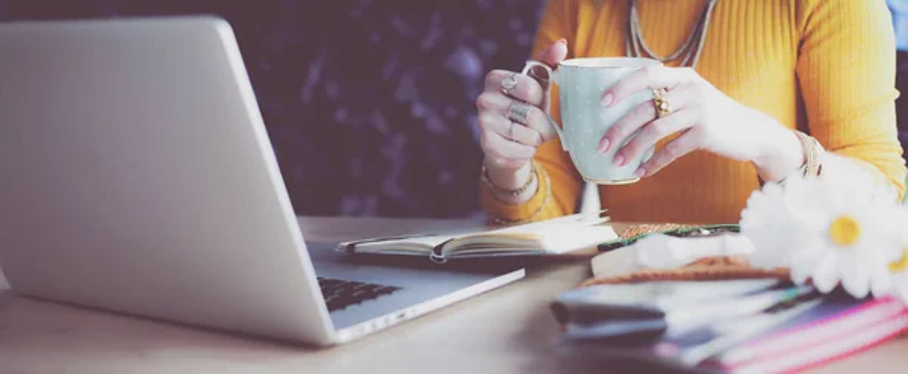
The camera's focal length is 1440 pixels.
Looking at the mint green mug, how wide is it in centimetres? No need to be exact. Around 10 cm.
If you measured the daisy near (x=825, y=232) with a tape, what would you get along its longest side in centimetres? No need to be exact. Around 10 cm.
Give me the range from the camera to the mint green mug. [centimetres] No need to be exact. Around 109 cm.
